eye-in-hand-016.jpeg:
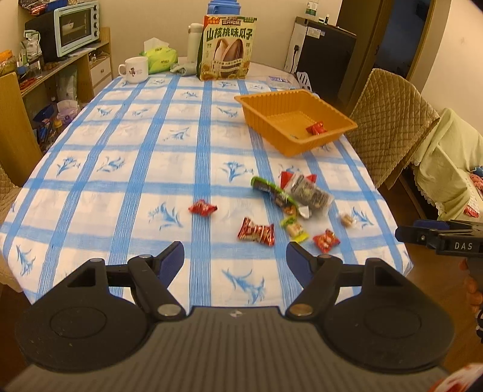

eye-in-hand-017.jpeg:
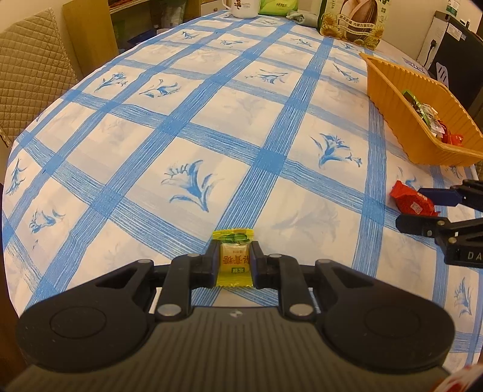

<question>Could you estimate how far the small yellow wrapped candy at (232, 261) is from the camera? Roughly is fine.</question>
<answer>0.15m.</answer>
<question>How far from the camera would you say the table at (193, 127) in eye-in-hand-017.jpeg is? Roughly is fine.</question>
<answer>The camera is 0.25m from the table at (193, 127) in eye-in-hand-017.jpeg.</answer>
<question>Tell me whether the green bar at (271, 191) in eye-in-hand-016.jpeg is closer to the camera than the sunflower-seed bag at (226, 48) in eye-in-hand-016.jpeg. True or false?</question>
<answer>True.</answer>
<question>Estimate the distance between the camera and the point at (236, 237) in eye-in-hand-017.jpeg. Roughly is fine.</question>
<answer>Roughly 0.16m from the viewpoint.</answer>
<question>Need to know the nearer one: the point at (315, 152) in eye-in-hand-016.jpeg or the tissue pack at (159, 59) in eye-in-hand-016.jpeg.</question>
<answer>The point at (315, 152) in eye-in-hand-016.jpeg is closer to the camera.</answer>
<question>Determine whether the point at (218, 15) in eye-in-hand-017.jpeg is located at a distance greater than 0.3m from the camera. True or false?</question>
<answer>True.</answer>
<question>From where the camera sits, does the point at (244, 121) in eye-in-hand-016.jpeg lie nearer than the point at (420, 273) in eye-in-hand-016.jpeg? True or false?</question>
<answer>True.</answer>
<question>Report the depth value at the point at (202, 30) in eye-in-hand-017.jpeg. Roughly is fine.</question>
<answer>Looks like 0.45m.</answer>
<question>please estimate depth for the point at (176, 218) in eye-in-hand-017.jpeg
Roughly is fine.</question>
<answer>The point at (176, 218) in eye-in-hand-017.jpeg sits about 0.19m away.</answer>
